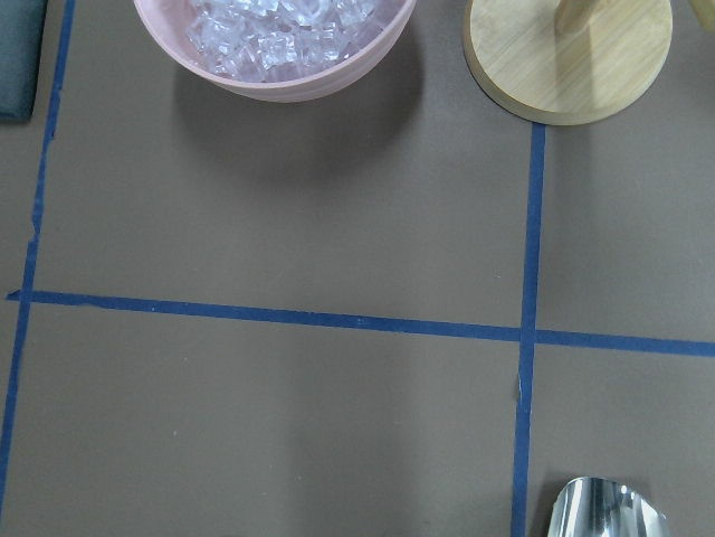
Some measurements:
How far away does the surface at (65, 495) sit from the point where this was shot? 40.5 cm
How far apart are the surface at (232, 291) and the surface at (579, 312) in real space, point to point? 25.9 cm
How far does the surface at (65, 495) sit from the surface at (391, 408)? 26.7 cm
the depth at the surface at (391, 408)? 38.1 cm
Estimate, in the real 3D scene, the distance from the surface at (11, 298) to the surface at (562, 509). 45.4 cm
